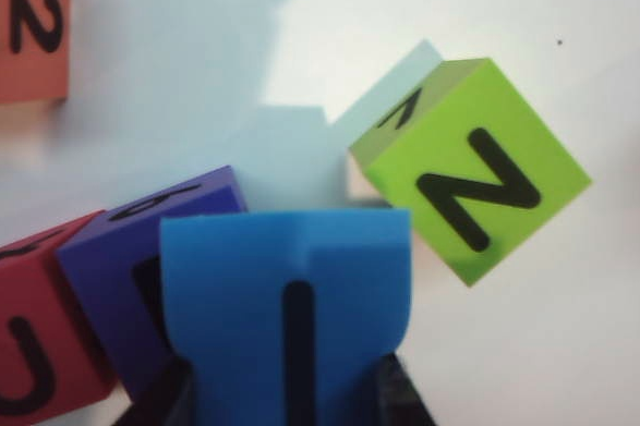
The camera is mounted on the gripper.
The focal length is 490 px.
If this shot were printed on clear film and looked at from the back, would the red block @ 45,368 appear on the right or left of the blue block @ 287,305?
Answer: Right.
If the right side of the image is trimmed away right up to the gripper, is the red block @ 45,368 removed?
Answer: No.
For the red block @ 45,368 and the blue block @ 287,305 to be equally far from the camera by moving only the blue block @ 287,305, should the blue block @ 287,305 go toward the camera or away from the camera?
Answer: Away from the camera.
